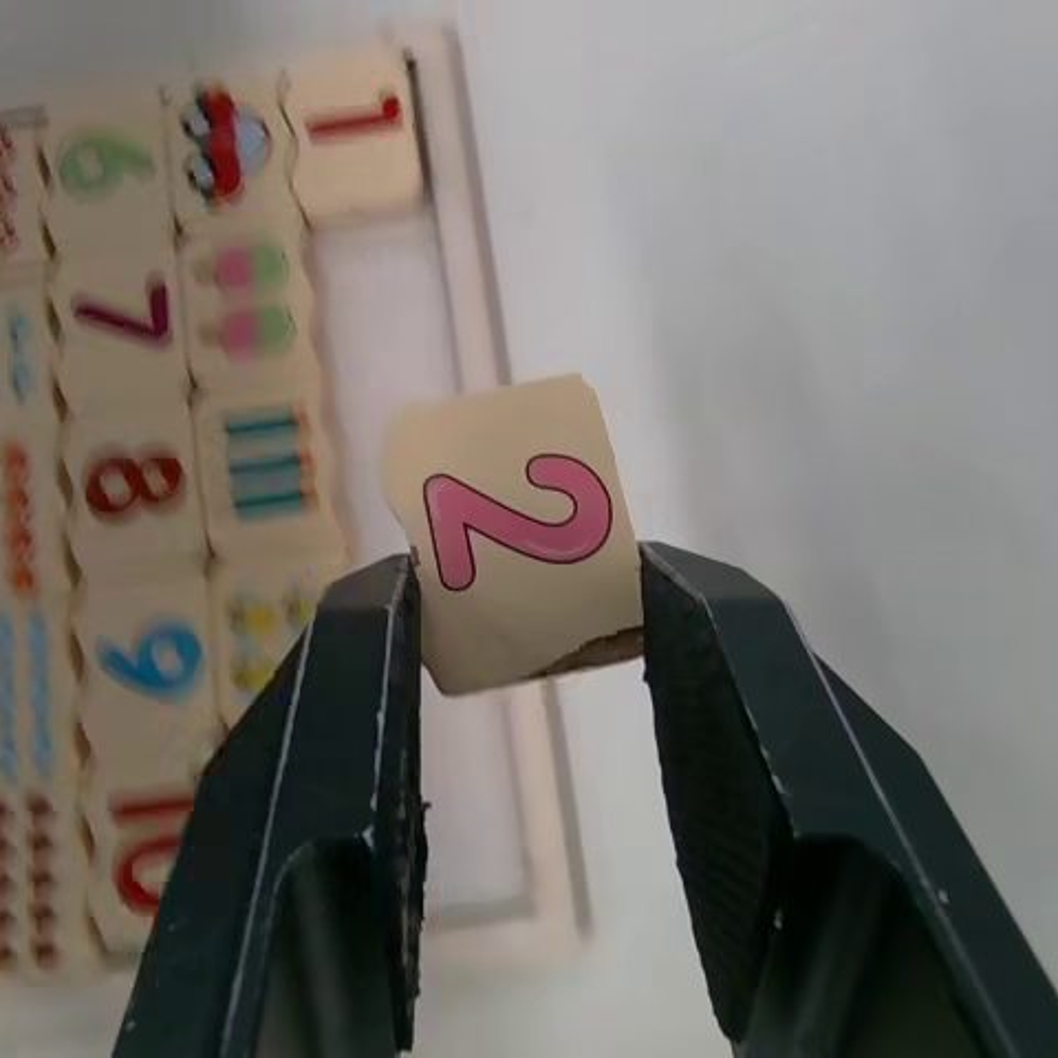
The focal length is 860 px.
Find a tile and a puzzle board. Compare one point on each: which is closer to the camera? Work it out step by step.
Tile: at (501, 486), depth ≈ 10.0 cm
Puzzle board: at (184, 287), depth ≈ 18.3 cm
Comparison: 10.0 < 18.3
Answer: tile
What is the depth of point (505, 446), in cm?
10.1
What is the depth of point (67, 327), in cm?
18.3
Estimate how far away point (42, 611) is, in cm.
17.6
